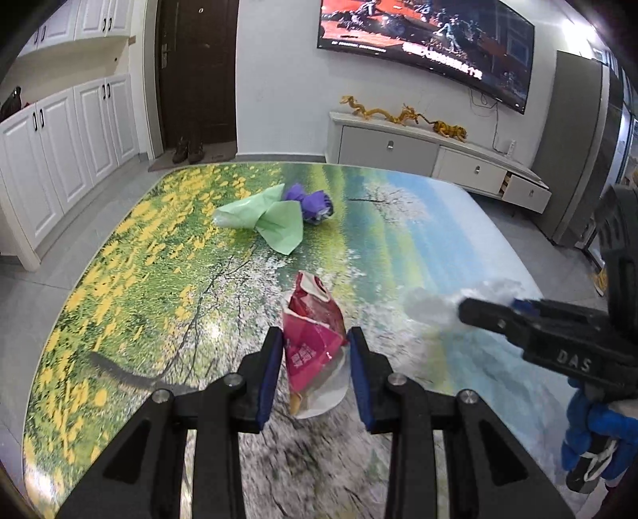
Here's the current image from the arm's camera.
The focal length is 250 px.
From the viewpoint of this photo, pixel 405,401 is 6.4 centimeters away.
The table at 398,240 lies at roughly 26.5 centimeters from the camera.
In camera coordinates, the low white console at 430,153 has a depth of 118.8 centimeters.
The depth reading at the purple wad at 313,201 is 24.7 centimeters.
